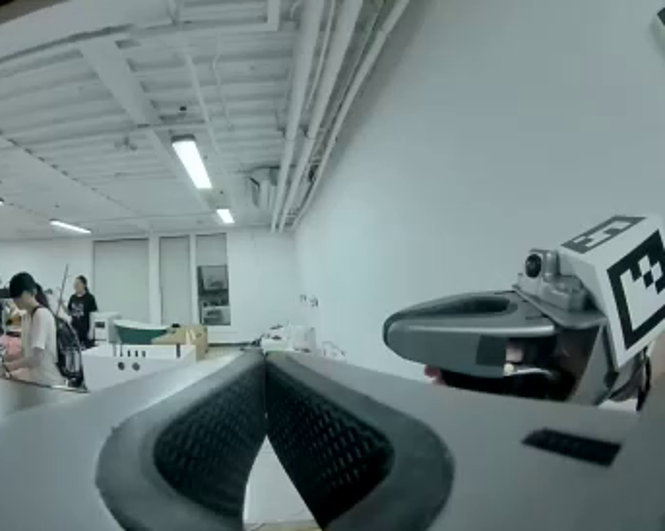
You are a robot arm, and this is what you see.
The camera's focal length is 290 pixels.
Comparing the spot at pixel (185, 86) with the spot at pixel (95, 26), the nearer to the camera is the spot at pixel (95, 26).
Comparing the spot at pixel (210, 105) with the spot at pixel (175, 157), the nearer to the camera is the spot at pixel (210, 105).
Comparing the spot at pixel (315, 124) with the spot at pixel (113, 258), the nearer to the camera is the spot at pixel (315, 124).
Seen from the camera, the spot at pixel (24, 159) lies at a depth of 6 feet.
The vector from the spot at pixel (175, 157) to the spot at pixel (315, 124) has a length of 5 feet.
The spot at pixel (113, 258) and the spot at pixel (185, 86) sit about 13 feet from each other.
